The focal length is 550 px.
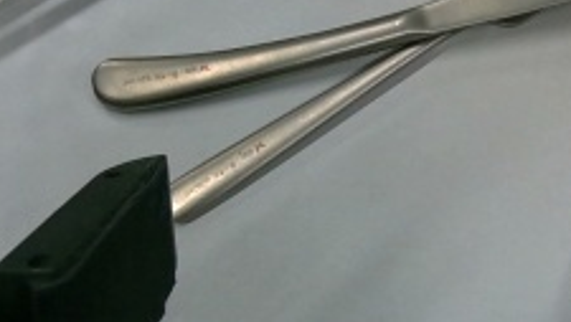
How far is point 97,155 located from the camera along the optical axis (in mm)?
186

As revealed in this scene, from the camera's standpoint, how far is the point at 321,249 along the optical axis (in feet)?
0.566

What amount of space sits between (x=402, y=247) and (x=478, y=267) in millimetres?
24

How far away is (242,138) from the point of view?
0.185 meters

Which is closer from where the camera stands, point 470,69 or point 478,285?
point 478,285

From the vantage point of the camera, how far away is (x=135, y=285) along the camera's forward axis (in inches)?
3.34

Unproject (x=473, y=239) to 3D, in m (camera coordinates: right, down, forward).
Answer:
(0.060, 0.025, 0.171)

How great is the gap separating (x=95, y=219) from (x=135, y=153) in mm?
110

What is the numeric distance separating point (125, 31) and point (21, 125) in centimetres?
4.7

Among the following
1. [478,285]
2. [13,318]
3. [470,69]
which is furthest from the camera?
[470,69]

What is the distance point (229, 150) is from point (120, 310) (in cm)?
10.6

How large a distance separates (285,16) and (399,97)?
0.169 ft

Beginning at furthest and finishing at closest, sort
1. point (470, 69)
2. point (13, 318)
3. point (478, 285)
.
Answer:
point (470, 69) > point (478, 285) > point (13, 318)

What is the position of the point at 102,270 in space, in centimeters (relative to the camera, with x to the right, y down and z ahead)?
(-2.4, 1.4, 7.5)

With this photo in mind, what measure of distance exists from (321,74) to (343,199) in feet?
0.148

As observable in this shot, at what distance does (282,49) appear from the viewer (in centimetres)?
19.1

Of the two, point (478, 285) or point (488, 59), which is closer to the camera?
point (478, 285)

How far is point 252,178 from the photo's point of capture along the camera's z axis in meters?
0.181

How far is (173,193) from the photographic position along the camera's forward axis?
0.591 feet

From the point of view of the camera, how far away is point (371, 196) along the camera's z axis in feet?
0.581

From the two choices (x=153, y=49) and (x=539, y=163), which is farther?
(x=153, y=49)

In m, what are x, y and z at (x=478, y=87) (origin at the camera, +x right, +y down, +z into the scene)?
(0.068, -0.026, 0.188)

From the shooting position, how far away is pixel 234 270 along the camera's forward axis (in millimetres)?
172
